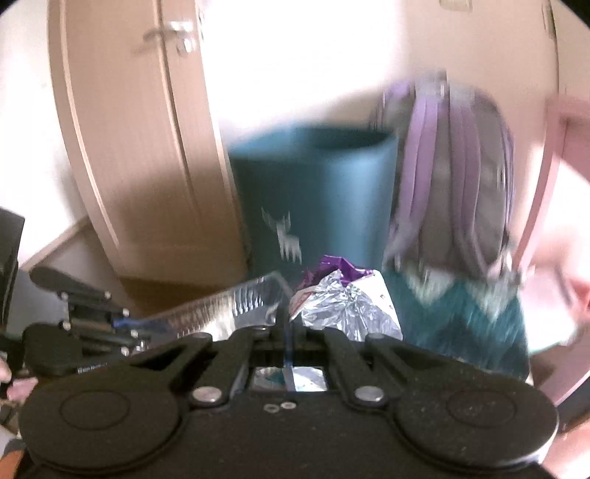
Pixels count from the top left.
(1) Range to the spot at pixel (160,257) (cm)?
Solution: It's 111.1 cm away.
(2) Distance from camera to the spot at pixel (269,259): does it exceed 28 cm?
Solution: Yes
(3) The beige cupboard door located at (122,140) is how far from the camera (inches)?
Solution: 30.4 in from the camera.
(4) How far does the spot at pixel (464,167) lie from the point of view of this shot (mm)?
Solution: It's 436 mm away.
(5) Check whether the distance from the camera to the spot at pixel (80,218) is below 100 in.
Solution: Yes
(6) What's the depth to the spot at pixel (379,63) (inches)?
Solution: It's 20.8 in away.
